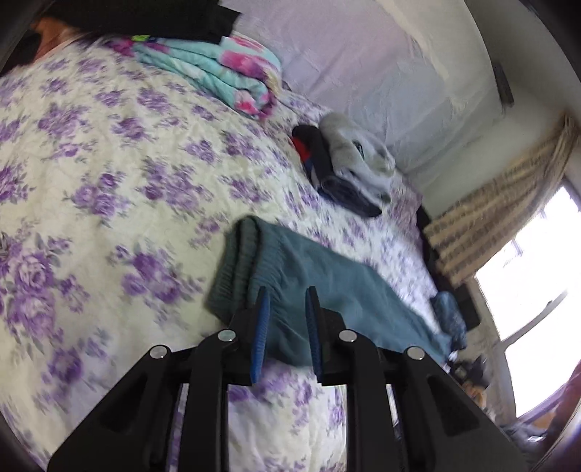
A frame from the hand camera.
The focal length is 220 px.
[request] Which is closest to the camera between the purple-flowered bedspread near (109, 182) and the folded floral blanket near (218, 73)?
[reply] The nearer one is the purple-flowered bedspread.
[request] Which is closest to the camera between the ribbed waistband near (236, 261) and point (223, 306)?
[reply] The nearer one is point (223, 306).
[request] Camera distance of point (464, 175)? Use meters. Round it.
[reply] Roughly 0.97m from the viewpoint.
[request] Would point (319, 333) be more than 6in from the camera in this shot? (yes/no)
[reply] no
